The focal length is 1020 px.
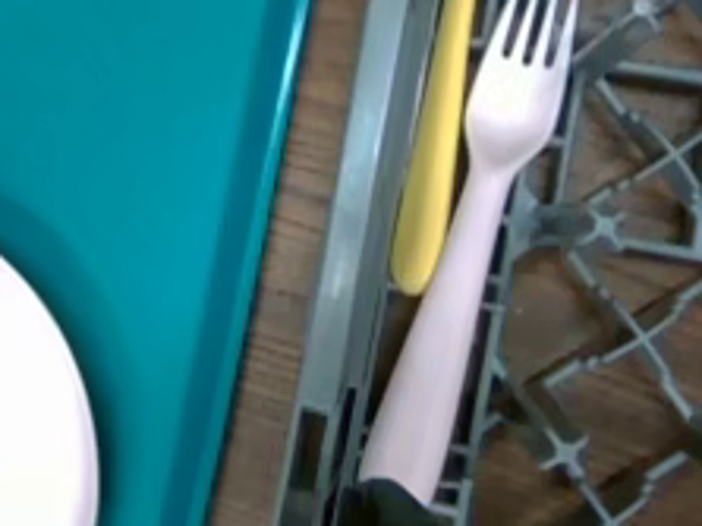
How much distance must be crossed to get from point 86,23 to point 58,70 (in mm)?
19

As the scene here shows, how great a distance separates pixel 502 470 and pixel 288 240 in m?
0.10

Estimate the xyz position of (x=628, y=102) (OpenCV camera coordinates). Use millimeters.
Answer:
(82, -50, 328)

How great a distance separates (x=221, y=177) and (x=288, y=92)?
38mm

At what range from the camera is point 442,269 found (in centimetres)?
30.2

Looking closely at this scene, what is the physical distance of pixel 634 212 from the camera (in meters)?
0.33

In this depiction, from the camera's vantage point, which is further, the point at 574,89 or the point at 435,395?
the point at 574,89

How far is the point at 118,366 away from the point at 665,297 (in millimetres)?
174

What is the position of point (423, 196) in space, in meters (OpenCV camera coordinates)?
(0.020, -0.020, 0.304)

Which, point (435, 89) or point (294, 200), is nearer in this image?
point (435, 89)

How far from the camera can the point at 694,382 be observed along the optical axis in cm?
33.5

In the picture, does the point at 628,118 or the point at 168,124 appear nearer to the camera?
the point at 628,118

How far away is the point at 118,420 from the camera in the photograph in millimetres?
347

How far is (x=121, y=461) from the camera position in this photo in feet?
1.14

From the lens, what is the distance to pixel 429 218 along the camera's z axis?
30.4cm

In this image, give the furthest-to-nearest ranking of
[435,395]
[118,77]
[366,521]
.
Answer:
[118,77] → [435,395] → [366,521]

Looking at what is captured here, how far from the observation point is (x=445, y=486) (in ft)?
1.07

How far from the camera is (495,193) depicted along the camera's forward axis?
0.30 metres

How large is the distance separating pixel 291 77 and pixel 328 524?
0.449 feet

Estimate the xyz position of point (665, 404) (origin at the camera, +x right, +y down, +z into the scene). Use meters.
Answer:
(0.091, 0.041, 0.334)

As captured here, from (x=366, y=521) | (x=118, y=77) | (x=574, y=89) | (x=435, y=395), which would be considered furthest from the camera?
(x=118, y=77)

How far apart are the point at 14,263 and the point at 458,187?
154 millimetres

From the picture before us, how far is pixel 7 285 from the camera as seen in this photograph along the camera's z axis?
33.1 cm
